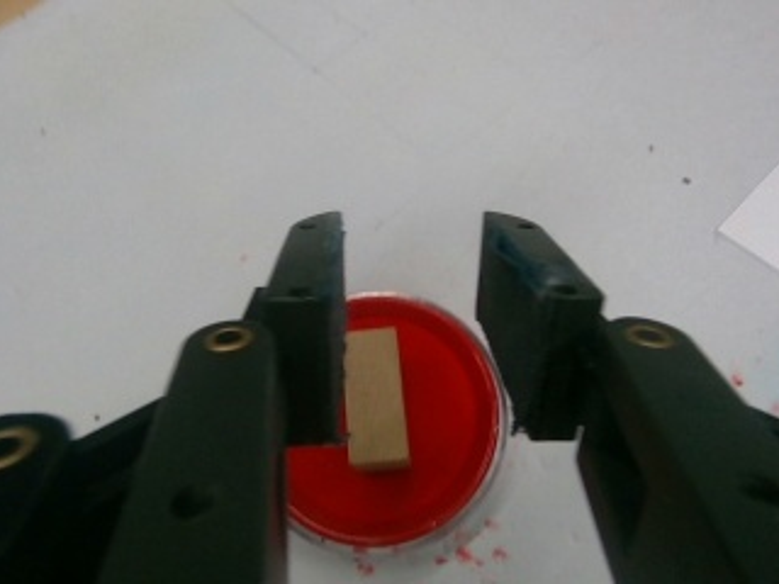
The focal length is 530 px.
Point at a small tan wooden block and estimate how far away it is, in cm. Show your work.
Pixel: (376, 410)
Opposite edges: (366, 332), (380, 468)
Apparent size = √((380 - 366)² + (468 - 332)²) = 137 px
Physical size ≈ 3.6 cm
Distance = focal length · physical size / apparent size = 530 · 3.6 / 137 = 13.9 cm
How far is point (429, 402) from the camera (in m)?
0.160
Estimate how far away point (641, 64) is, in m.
0.220
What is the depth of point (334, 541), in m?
0.147
